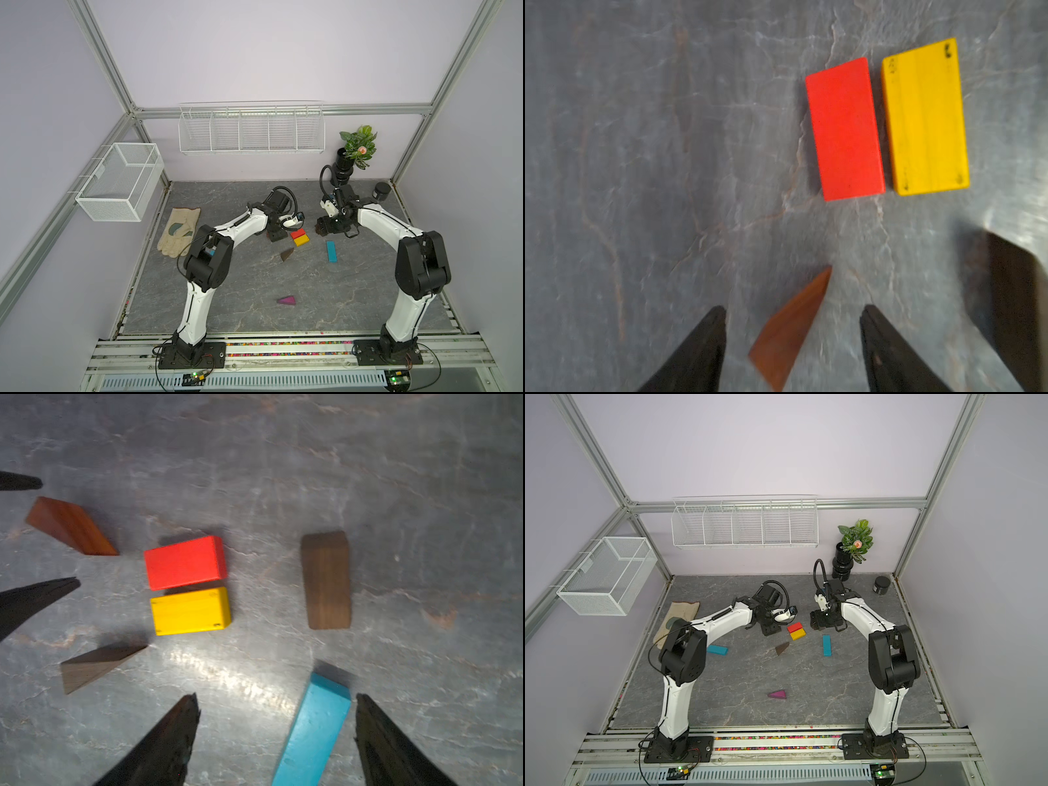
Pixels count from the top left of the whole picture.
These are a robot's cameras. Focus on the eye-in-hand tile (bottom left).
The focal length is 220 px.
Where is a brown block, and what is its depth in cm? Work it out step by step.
Location: (326, 580)
Opposite edges: (303, 582), (349, 579)
Size in the image = sqrt((349 - 303)^2 + (582 - 579)^2) = 46 px
Physical size: about 2.9 cm
Depth = focal length * physical size / size in the image = 220 * 2.9 / 46 = 13.9 cm
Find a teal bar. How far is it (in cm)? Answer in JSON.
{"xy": [317, 729], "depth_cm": 15.2}
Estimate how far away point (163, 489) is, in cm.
17.6
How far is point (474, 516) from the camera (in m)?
0.135
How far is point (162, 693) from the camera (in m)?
0.193
